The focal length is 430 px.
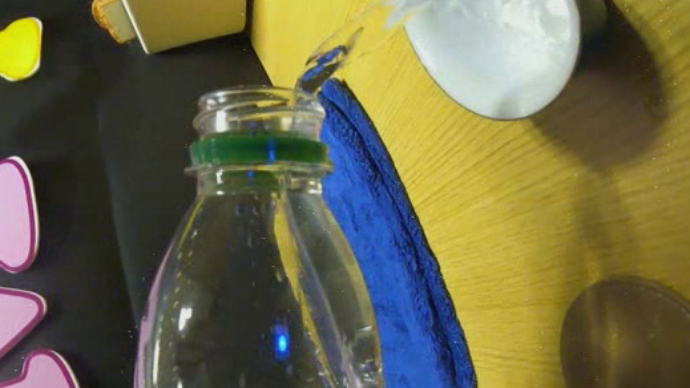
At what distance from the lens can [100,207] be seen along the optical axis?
0.405 metres

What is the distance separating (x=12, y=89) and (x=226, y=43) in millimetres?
306

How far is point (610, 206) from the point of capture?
155 millimetres

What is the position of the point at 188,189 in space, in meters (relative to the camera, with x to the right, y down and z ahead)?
(-0.169, -0.010, 0.451)

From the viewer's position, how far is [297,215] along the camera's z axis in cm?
9.0

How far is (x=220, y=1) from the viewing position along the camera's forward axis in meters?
0.504

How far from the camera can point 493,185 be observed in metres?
0.232

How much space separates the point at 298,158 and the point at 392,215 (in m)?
0.254

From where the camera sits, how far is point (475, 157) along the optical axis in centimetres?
24.2

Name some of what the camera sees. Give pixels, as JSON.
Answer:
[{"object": "round brown coaster", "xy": [644, 371]}, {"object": "open white teacup", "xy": [489, 12]}, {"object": "wooden table", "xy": [646, 186]}, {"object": "clear water bottle", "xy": [258, 371]}]

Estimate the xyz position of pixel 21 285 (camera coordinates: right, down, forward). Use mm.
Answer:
(-321, 89, 334)

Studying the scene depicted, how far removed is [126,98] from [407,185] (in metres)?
0.369

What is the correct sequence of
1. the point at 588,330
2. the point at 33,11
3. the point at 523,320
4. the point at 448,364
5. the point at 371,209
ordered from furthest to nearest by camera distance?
the point at 33,11, the point at 371,209, the point at 448,364, the point at 523,320, the point at 588,330

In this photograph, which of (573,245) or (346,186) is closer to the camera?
(573,245)

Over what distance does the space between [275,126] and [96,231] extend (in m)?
0.385

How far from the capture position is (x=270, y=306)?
0.079 meters

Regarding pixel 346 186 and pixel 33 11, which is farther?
pixel 33 11

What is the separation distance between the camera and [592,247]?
17.2cm
